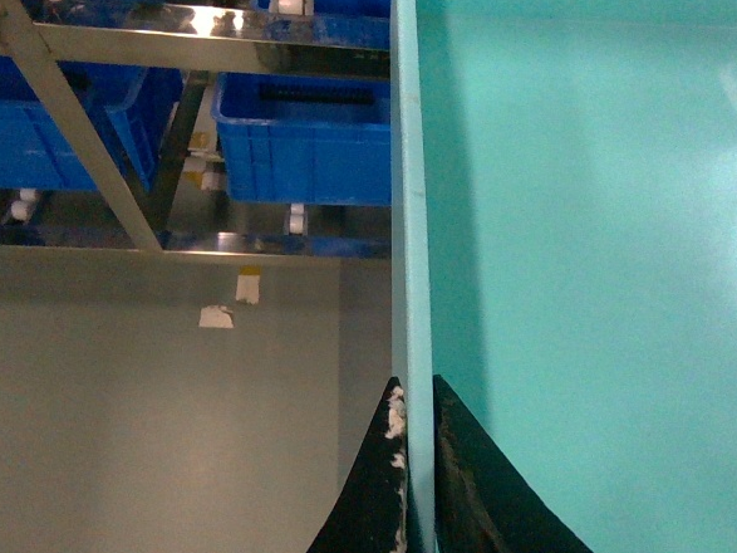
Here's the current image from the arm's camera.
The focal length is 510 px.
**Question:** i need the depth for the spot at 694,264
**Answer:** 0.199 m.

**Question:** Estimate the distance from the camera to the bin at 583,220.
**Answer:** 0.200 m.

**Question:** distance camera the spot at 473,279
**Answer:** 0.189 m.

